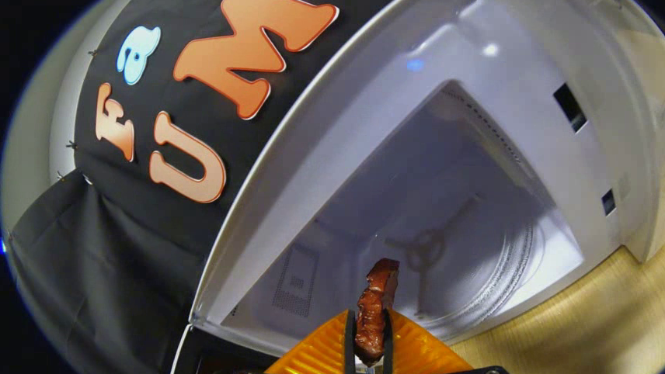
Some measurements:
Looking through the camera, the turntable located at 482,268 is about 19.9 centimetres away.
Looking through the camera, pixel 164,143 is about 61.7 centimetres away.
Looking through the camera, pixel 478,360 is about 15.6 centimetres away.
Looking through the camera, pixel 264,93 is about 51.4 centimetres away.
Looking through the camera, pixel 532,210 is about 18.1 centimetres away.
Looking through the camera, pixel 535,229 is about 16.9 centimetres away.
